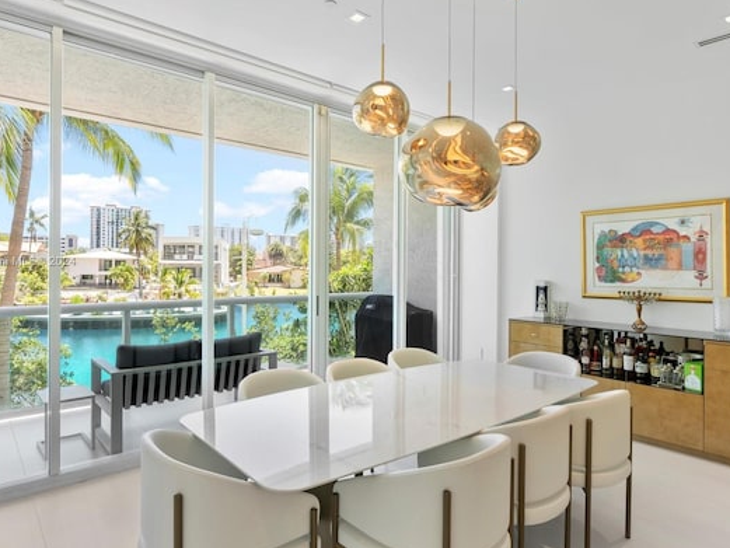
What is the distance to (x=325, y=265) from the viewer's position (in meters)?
4.19

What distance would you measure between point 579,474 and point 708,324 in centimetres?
240

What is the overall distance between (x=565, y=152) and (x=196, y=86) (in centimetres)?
346

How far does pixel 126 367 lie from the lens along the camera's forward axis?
10.7 ft

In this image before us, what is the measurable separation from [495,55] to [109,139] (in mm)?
3224

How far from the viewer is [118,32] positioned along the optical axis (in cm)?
300

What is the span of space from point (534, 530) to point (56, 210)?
336 cm

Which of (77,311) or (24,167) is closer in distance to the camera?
(24,167)

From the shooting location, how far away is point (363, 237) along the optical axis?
4.69m

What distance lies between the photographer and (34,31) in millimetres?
2792

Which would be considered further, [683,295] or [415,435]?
[683,295]

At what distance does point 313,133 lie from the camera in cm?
415

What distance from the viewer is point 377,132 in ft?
7.43

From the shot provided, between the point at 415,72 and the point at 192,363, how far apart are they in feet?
9.22

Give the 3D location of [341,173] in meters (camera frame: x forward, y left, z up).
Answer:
(4.48, 0.24, 0.97)

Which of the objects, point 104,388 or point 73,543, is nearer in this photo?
point 73,543

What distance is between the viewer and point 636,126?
4132mm

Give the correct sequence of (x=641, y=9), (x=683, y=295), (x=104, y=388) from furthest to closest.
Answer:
1. (x=683, y=295)
2. (x=104, y=388)
3. (x=641, y=9)

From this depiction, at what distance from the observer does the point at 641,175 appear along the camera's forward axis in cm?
414

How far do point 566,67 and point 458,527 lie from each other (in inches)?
132

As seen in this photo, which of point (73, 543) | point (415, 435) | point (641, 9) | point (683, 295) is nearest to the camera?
point (415, 435)

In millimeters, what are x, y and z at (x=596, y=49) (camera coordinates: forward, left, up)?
(3275, -1589, 1550)

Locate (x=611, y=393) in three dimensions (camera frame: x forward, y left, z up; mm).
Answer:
(2317, -1174, -567)
